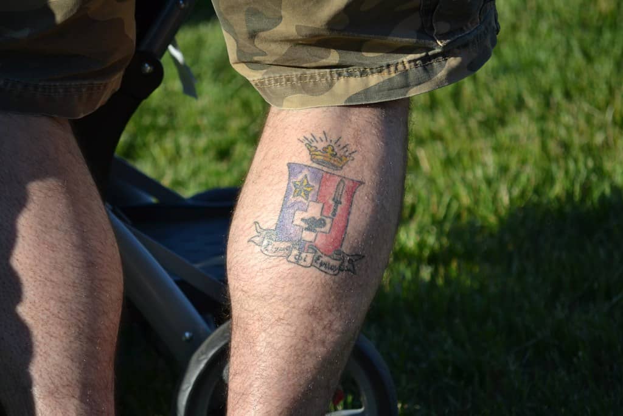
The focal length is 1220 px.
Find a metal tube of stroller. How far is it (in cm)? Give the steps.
Position in the image: (158, 296)
Edge pixels: (107, 209), (193, 352)
Size in pixels = √((193 - 107)² + (352 - 209)²) = 167 px
Real size ≈ 15.0 cm
Depth = focal length × real size / size in pixels = 1220 × 15.0 / 167 = 109.6 cm
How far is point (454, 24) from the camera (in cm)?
87.9
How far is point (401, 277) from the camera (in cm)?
139.6
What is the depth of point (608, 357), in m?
1.160
